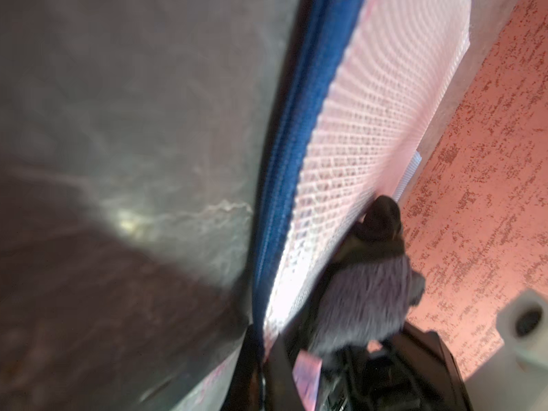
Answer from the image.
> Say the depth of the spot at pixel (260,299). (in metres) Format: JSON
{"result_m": 0.073}
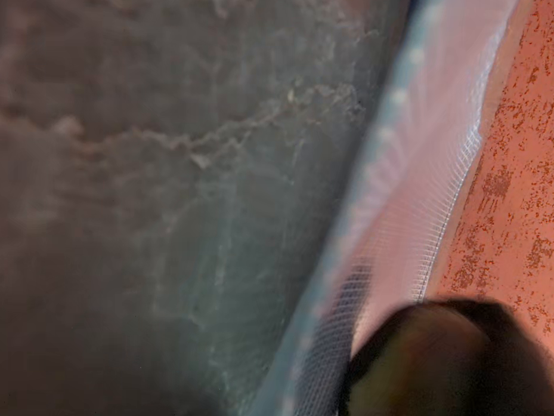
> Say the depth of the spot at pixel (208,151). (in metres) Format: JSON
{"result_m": 0.060}
